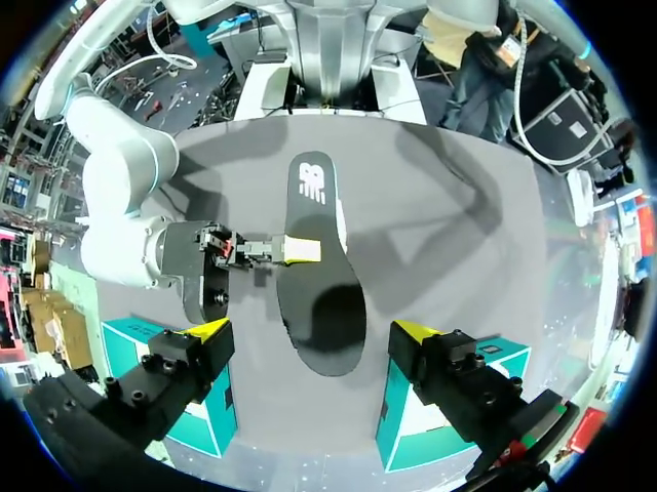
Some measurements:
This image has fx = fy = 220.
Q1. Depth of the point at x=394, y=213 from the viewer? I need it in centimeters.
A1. 48.7 cm

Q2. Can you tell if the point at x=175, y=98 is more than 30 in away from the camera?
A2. yes

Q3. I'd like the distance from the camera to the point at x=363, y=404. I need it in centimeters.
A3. 43.2 cm

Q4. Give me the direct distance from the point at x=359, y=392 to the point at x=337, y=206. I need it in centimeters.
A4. 45.5 cm

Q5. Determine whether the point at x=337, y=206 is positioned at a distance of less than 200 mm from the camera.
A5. no

